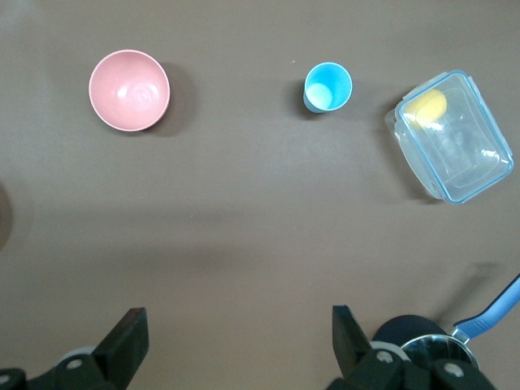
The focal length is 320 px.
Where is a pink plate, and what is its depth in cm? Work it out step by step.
Pixel: (128, 87)
Endpoints: (129, 49), (129, 131)
Size in the image = 131 - 49 = 82 px
Real size: about 13.4 cm
Depth = focal length * real size / size in the image = 320 * 13.4 / 82 = 52.3 cm
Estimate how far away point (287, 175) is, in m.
0.593
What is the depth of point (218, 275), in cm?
60.0
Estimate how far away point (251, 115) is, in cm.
58.3
